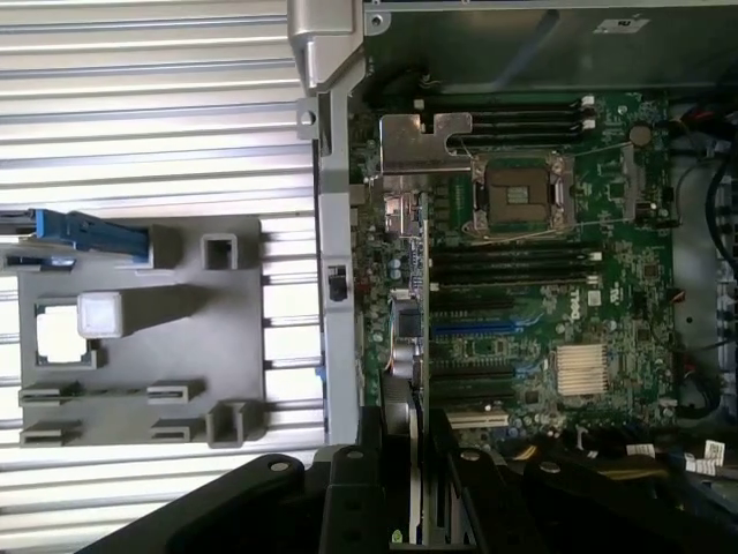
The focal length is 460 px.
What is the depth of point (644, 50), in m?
0.329
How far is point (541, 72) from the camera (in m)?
0.364
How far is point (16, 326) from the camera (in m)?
0.418
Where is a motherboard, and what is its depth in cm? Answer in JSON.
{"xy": [547, 316], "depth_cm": 40.6}
